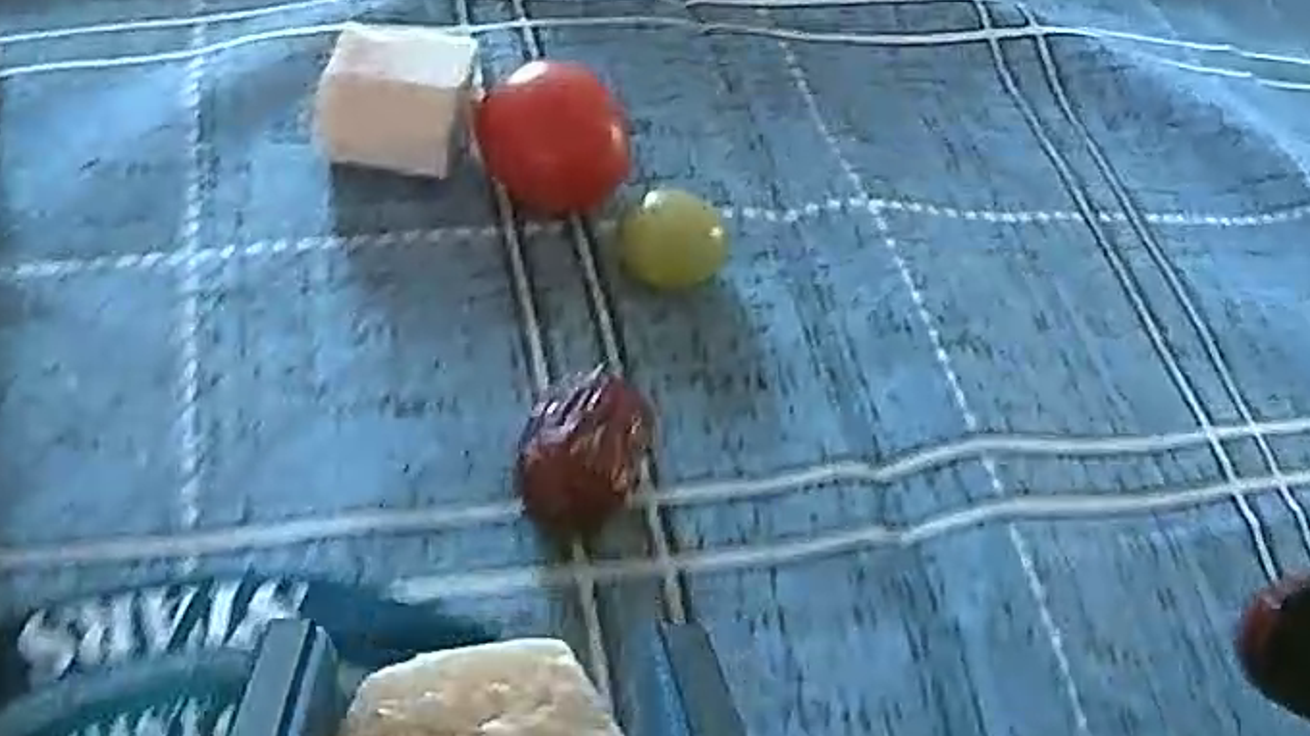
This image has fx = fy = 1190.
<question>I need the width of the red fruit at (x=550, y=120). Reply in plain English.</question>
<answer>The red fruit at (x=550, y=120) measures 0.031 m across.</answer>
